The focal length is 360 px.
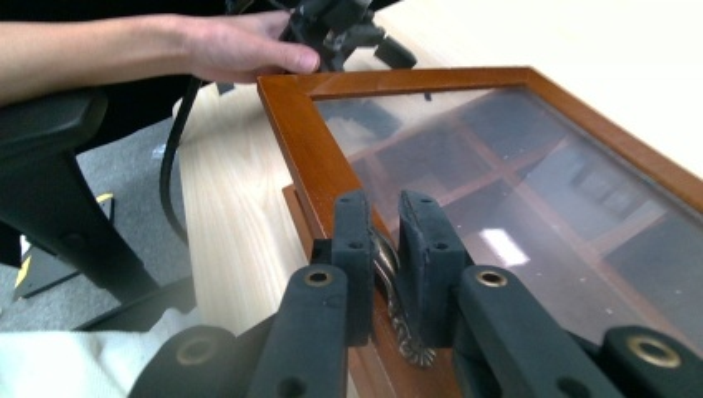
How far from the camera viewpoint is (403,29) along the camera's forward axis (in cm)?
44.0

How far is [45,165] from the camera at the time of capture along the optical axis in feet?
1.08

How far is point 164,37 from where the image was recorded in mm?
305

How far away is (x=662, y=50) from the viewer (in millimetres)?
321

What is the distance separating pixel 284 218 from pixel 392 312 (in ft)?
0.71

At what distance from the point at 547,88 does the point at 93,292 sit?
4.511 ft

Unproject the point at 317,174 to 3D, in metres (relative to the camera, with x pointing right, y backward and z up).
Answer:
(-0.016, -0.170, 0.011)

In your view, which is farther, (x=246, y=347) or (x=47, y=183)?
(x=47, y=183)

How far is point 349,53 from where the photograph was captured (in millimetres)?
332

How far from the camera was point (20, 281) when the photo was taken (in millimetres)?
1230

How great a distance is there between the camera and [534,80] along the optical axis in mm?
289

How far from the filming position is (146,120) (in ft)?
4.50

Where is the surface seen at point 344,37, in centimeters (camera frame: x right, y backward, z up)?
(-0.6, -30.9, 13.9)

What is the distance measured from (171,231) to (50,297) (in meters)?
0.43

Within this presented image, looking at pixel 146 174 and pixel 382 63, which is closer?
pixel 382 63

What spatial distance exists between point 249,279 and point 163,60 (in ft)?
0.68

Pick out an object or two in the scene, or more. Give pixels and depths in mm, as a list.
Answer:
- metal latch (398,305): 98 mm

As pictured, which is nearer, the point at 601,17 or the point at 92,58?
the point at 92,58
